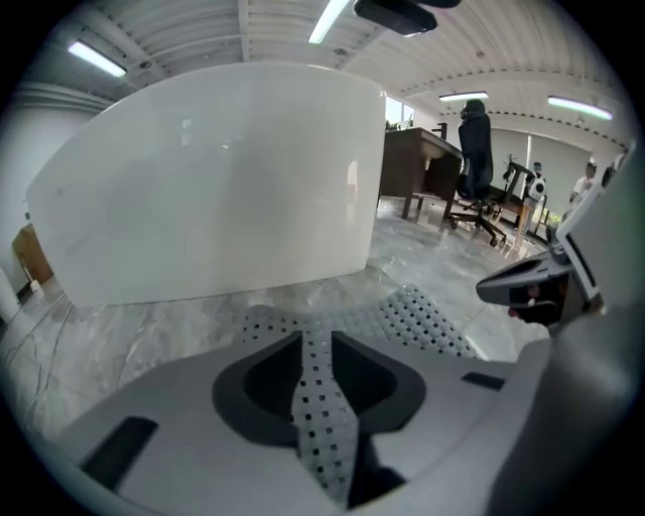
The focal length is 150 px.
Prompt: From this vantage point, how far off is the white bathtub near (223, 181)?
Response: That's 11 inches.

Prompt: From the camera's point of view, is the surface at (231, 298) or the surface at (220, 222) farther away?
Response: The more distant is the surface at (231, 298).

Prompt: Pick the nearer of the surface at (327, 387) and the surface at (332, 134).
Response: The surface at (327, 387) is closer.

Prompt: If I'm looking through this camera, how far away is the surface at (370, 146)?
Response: About 13 inches.

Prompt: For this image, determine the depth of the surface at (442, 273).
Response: It's roughly 20 inches from the lens.

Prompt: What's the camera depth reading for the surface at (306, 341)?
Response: Close to 11 inches.

